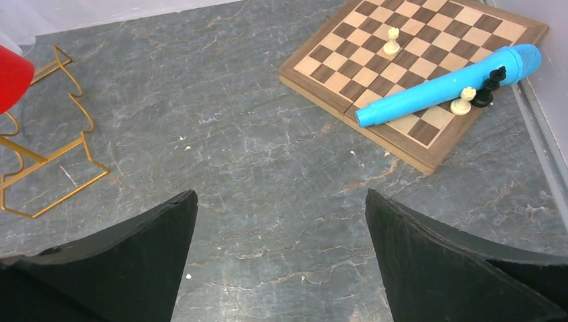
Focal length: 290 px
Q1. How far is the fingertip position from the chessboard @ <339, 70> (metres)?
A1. About 0.358 m.

